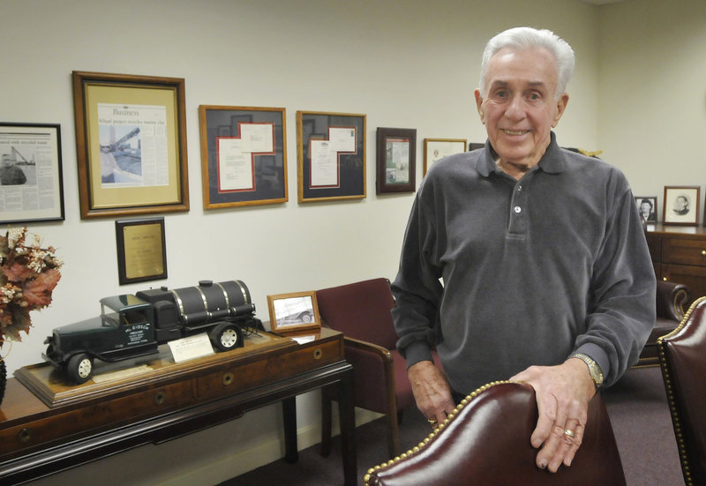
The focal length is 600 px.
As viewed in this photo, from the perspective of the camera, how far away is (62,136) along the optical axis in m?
2.44

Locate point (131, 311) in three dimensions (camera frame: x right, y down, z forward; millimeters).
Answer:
(-816, 254, 2209)

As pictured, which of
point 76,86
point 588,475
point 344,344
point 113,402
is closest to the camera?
point 588,475

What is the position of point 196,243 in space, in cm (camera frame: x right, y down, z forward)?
(-75, 0, 288)

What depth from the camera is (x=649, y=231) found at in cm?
448

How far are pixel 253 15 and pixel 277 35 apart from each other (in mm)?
159

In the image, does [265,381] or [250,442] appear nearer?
[265,381]

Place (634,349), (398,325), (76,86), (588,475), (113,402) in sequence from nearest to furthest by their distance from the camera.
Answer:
(588,475)
(634,349)
(398,325)
(113,402)
(76,86)

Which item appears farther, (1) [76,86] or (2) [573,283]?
(1) [76,86]

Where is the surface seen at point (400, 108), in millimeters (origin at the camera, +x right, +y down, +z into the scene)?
(291, -831, 3684)

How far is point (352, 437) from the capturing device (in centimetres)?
281

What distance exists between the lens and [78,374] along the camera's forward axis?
202 centimetres

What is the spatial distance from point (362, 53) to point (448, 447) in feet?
9.42

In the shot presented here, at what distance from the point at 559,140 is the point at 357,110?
227cm

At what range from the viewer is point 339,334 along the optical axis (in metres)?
2.77

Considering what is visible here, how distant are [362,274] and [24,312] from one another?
2.04 meters

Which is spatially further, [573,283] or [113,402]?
[113,402]

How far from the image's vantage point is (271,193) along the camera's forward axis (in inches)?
123

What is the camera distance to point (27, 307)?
6.11ft

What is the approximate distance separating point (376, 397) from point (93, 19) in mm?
2091

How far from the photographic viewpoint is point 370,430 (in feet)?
11.6

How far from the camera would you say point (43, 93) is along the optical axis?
238 centimetres

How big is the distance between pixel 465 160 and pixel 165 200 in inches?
66.2
